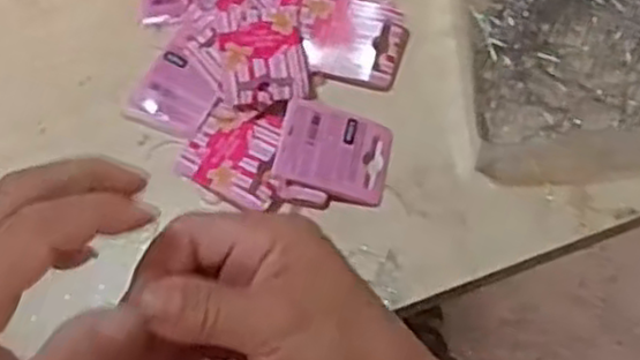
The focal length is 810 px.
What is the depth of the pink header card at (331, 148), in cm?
44.1
